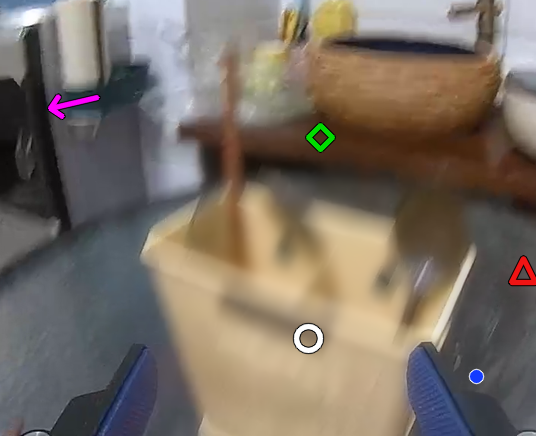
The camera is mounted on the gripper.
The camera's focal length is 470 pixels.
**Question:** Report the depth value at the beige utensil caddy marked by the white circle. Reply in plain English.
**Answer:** Maybe 18.0 centimetres.

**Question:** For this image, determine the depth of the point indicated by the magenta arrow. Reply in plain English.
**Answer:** Maybe 79.4 centimetres.

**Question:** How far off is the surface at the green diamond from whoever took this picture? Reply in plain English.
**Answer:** 80.6 centimetres, roughly.

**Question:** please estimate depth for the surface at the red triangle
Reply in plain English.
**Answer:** Maybe 43.7 centimetres.

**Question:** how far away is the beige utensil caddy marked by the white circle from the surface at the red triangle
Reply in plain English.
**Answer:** The distance is about 36.1 centimetres.

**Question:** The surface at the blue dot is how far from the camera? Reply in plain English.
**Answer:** I'd say 32.4 centimetres.

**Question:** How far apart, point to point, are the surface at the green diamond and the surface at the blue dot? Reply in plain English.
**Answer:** They're about 55.4 centimetres apart.

